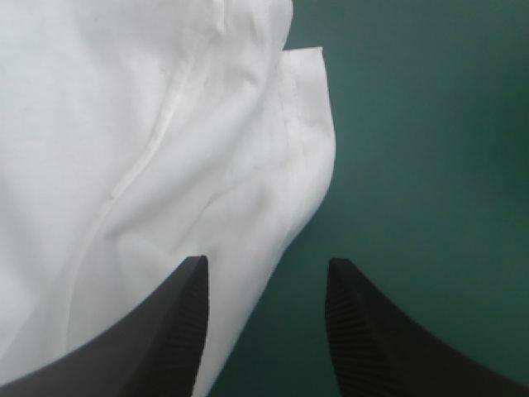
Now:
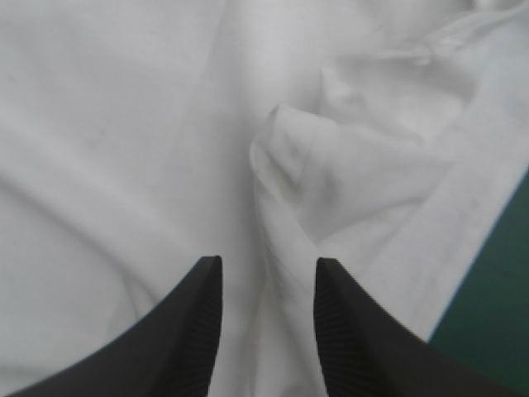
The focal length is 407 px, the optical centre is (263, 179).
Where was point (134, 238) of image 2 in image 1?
out of view
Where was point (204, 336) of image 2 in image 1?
on the gripper
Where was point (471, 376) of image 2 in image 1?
on the gripper
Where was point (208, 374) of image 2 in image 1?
on the gripper
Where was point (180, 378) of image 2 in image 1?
on the gripper
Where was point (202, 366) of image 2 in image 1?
on the gripper
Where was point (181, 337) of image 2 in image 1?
on the gripper
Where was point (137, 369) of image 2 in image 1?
on the gripper
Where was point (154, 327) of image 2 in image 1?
on the gripper
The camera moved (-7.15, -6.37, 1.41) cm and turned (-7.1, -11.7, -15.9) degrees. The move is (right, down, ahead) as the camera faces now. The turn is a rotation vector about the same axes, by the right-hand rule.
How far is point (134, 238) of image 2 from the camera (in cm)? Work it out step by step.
In image 1: out of view, so can't triangulate
Depth ≈ 19.2 cm
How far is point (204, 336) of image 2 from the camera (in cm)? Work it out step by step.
In image 1: it moves with the camera, so can't triangulate
Depth ≈ 9.6 cm
